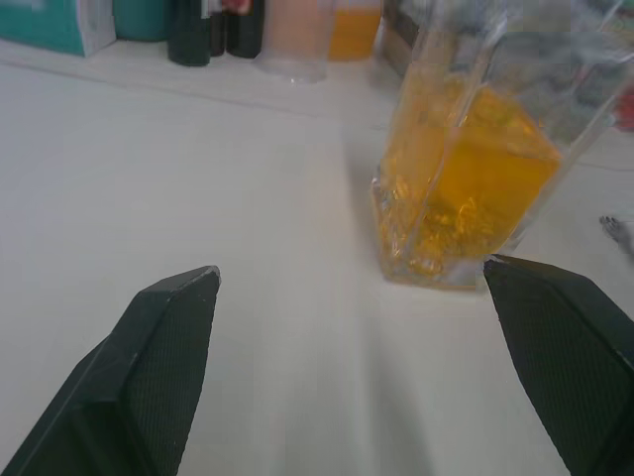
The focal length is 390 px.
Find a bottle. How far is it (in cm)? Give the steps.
Location: (245, 29)
Endpoints: (227, 29), (263, 29)
Apparent span = 263 − 227 = 36 px
Real span ≈ 3.6 cm
Depth = focal length × real span / apparent span = 390 × 3.6 / 36 = 39.0 cm
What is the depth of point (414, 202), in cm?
17.8
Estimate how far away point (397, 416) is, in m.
0.139
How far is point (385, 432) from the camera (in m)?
0.134
